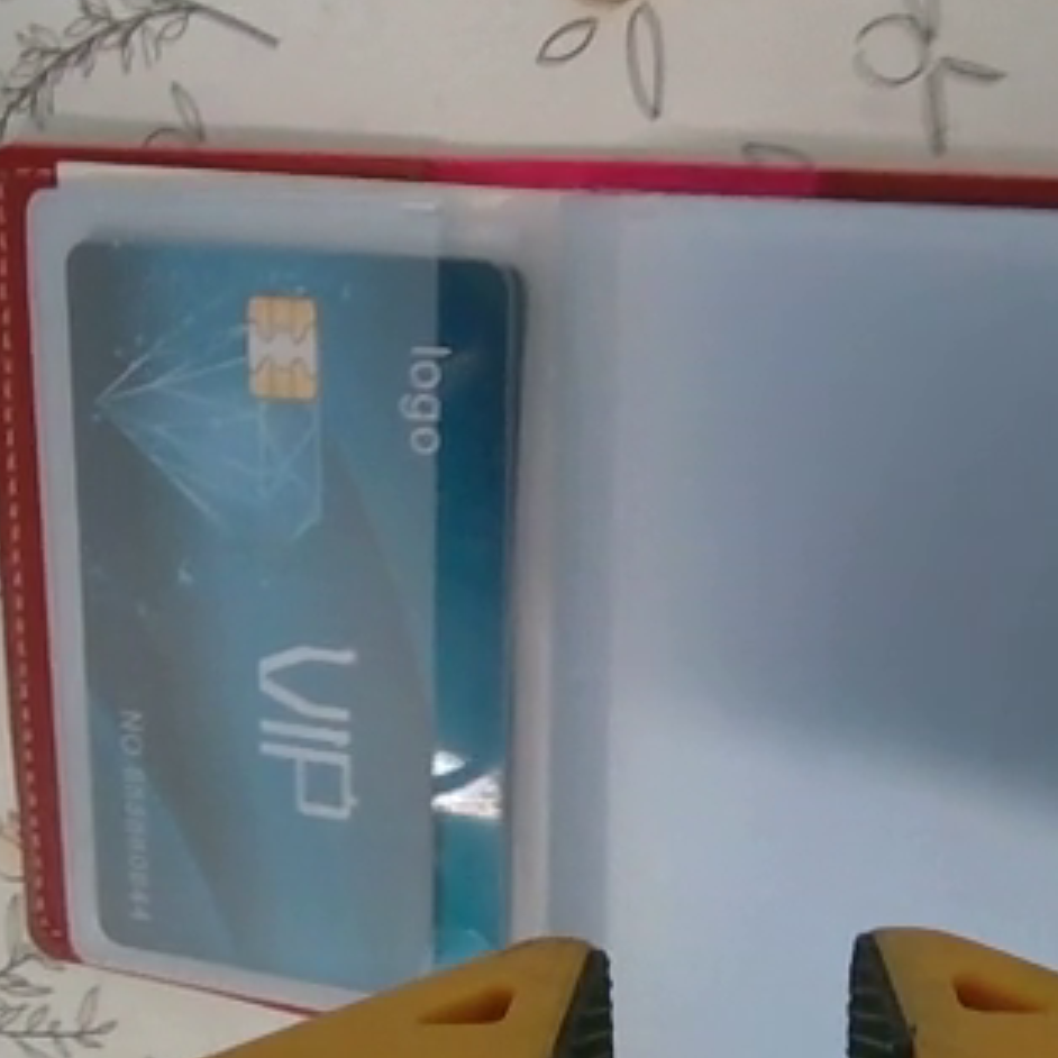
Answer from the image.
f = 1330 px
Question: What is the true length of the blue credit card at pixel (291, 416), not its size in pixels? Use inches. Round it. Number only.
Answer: 3

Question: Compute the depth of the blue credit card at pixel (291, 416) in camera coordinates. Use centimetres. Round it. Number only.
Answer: 15

